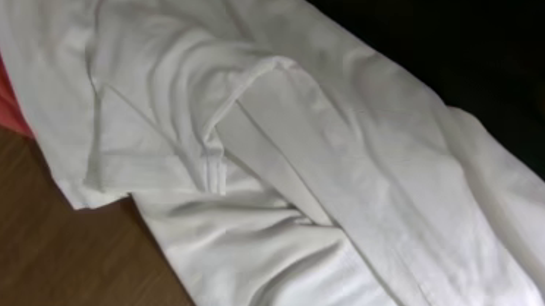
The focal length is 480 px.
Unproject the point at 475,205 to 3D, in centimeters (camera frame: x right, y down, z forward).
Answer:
(12.2, 3.2, 30.0)

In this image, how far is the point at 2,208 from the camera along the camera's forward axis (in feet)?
0.906

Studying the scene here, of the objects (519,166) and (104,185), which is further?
(519,166)

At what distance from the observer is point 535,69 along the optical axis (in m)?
0.355

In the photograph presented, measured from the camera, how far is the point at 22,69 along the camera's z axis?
0.271 m

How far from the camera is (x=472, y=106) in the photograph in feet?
1.030

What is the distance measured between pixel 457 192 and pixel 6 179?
0.276m

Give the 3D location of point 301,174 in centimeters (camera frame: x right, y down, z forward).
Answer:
(1.6, 1.3, 27.8)

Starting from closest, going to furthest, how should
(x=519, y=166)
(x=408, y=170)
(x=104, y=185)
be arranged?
(x=104, y=185) < (x=408, y=170) < (x=519, y=166)

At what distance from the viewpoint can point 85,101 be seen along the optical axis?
0.271 meters

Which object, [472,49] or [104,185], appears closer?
[104,185]

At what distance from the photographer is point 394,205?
0.288 metres

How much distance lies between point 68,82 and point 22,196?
3.06 inches

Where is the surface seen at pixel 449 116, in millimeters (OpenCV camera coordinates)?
(106, -22, 304)

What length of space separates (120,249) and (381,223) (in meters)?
0.160

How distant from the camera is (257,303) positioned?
281 mm

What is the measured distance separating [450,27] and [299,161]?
0.141m

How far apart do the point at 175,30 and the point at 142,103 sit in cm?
4.7

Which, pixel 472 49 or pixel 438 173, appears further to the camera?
pixel 472 49

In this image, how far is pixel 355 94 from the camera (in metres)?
0.298

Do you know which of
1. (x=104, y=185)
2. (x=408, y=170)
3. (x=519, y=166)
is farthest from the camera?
(x=519, y=166)

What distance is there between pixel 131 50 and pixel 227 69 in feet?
0.187

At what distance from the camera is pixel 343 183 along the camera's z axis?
11.11 inches
